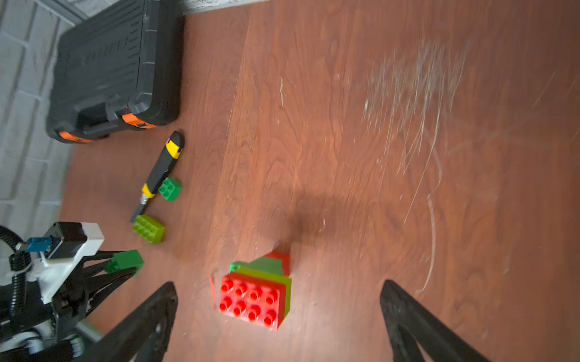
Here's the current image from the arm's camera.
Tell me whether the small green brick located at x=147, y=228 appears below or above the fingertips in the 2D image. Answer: Above.
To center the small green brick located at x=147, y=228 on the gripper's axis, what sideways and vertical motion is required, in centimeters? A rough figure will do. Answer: 26 cm to the left, 18 cm down.
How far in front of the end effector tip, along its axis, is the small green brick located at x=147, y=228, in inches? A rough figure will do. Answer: 10 in.
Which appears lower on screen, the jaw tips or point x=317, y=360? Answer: Point x=317, y=360.
